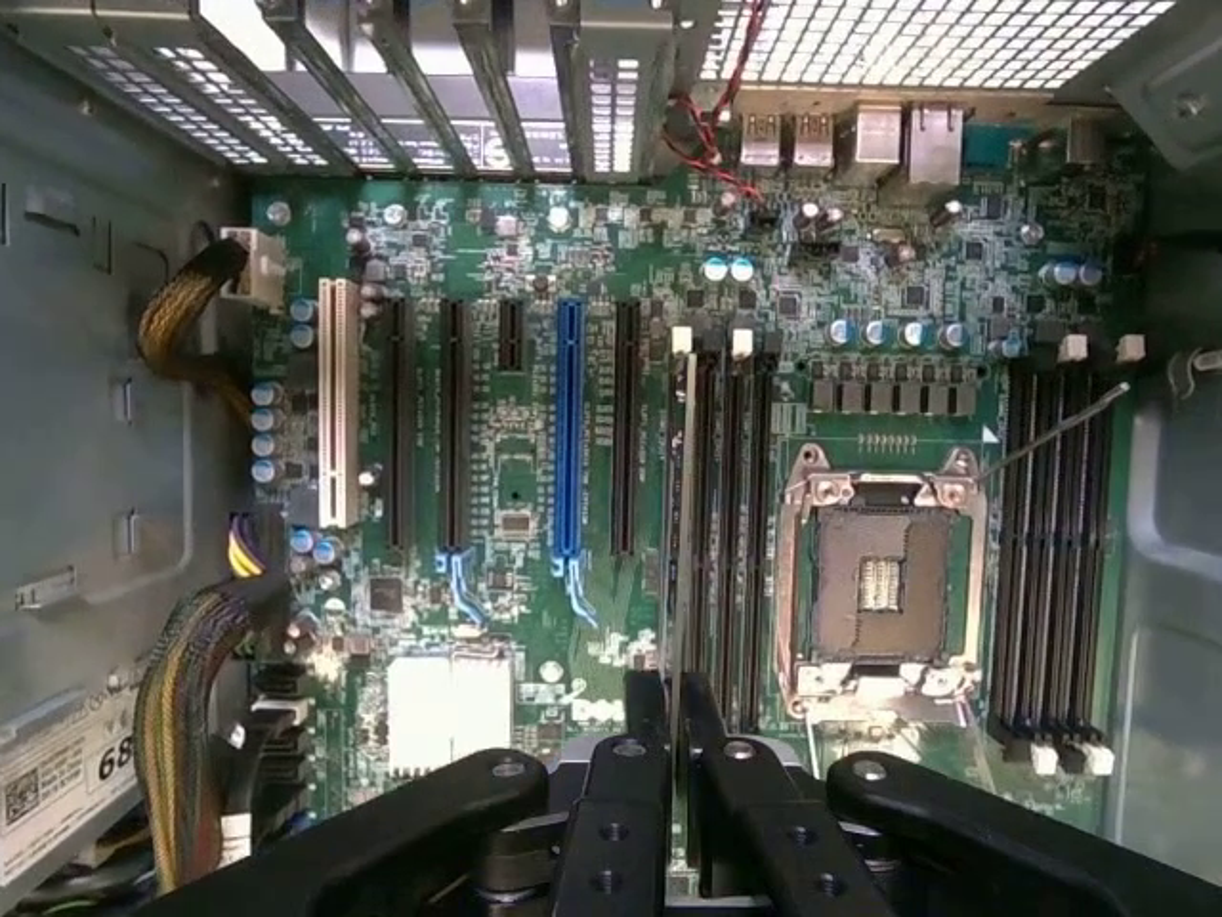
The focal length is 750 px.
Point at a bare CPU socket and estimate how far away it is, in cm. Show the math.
Location: (879, 572)
Endpoints: (877, 661), (885, 510)
Size in the image = sqrt((885 - 877)^2 + (661 - 510)^2) = 151 px
True size: about 5.6 cm
Distance = focal length * true size / size in the image = 750 * 5.6 / 151 = 27.8 cm
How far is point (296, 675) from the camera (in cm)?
27.2
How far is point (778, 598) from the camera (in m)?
0.276
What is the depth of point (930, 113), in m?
0.236
